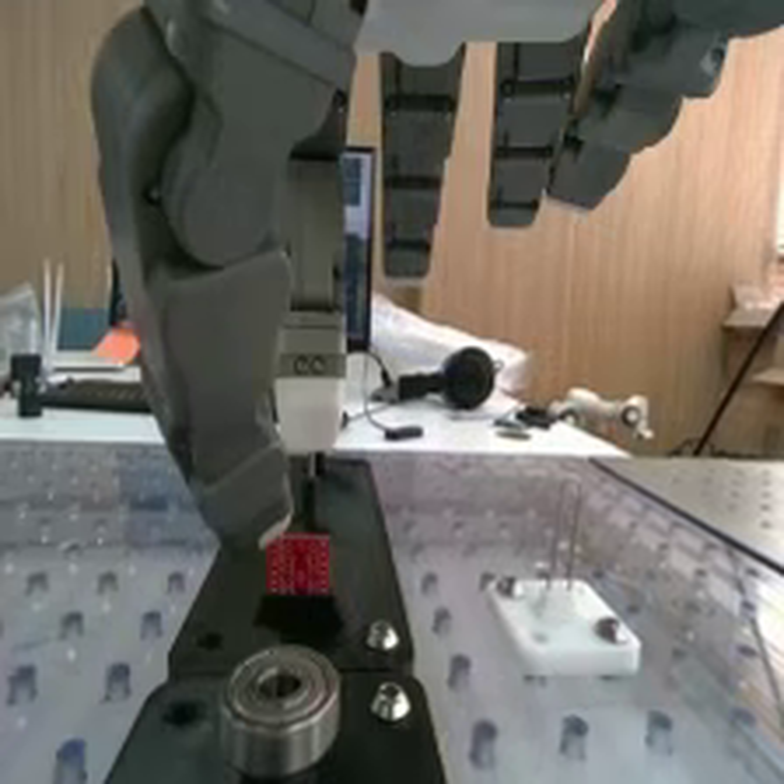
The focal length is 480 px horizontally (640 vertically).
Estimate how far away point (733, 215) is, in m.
2.77
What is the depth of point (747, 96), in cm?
273.9
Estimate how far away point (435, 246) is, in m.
2.46
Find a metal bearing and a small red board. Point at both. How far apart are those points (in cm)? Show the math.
Metal bearing: pixel (281, 705), depth ≈ 9.1 cm
Small red board: pixel (299, 565), depth ≈ 14.6 cm
Difference across the image ≈ 0.9 cm
Depth difference = 14.6 - 9.1 = 5.5 cm
Total distance = sqrt(difference across the image^2 + depth difference^2) = sqrt(0.9^2 + 5.5^2) = 5.6 cm
